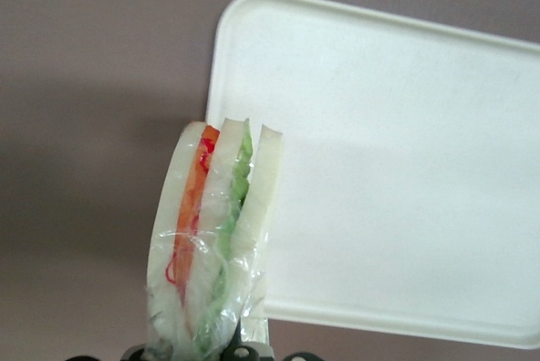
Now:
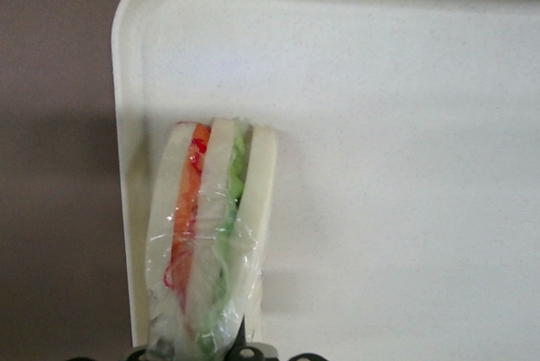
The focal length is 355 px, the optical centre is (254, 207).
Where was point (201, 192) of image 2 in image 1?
moved
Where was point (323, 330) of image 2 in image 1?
[320, 244]
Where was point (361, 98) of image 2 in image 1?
[367, 89]
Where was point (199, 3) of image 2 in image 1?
[274, 13]
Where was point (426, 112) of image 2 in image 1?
[407, 104]
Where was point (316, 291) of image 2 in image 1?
[319, 215]
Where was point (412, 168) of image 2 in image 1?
[393, 139]
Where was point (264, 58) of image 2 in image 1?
[309, 55]
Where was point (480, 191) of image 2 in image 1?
[434, 160]
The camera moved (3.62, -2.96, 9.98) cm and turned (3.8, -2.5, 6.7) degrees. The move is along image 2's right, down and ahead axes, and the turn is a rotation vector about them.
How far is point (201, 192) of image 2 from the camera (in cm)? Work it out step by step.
Match in image 1: it moved, so can't triangulate
Depth by eye ≈ 13.7 cm
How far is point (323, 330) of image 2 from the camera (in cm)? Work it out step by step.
Match in image 1: (320, 244)
Lens distortion: small
Corrected for the turn = (320, 244) rotated by (-3.8, 2.5, -6.7) degrees = (342, 259)
Disparity in y = 259 - 330 = -71 px
Pixels from centre = 259 - 207 = 52 px
Depth = (focal length * move down - pixels from centre * move ahead) / disparity = (355 * (-2.96) - 52 * 9.98) / (-71) = (-1050.8 - 518.96) / (-71) = -1569.76 / (-71) = 22.1 cm
